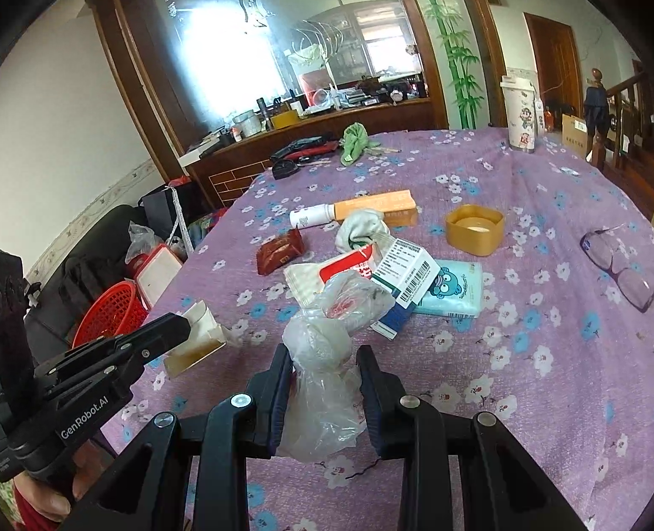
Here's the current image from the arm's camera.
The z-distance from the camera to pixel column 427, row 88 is 685 mm.
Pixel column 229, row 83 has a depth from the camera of 980 mm.
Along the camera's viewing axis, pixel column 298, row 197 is 508 mm out.
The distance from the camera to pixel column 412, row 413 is 69 mm.
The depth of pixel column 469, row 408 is 149 mm.
